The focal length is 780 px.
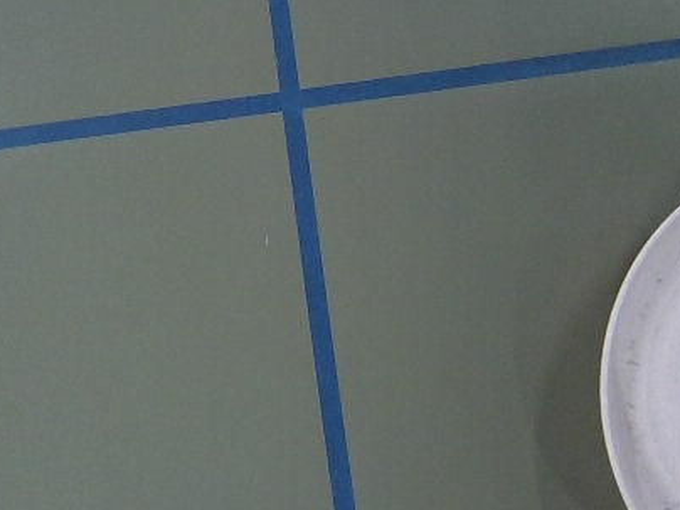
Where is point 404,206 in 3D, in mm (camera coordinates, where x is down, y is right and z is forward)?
(-24, 32, 388)

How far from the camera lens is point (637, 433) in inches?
14.66

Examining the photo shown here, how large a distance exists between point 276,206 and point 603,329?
0.556 ft

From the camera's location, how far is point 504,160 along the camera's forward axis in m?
0.391

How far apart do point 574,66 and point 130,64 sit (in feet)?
0.731

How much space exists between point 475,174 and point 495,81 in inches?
1.88

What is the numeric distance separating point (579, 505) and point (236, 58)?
10.79 inches

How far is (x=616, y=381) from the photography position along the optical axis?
36.8 cm

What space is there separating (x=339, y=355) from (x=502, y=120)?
5.59 inches

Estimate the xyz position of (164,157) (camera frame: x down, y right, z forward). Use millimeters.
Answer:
(-49, -88, 384)

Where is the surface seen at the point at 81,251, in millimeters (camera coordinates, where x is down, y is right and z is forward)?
(-2, -128, 380)

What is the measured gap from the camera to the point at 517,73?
0.393 meters

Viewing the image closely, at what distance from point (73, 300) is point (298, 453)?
133 mm

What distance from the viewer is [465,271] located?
1.274 feet

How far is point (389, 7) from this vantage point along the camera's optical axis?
392mm

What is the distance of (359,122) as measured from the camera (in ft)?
1.277

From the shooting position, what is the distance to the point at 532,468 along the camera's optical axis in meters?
0.386

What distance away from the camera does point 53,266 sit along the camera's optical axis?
37.9 centimetres
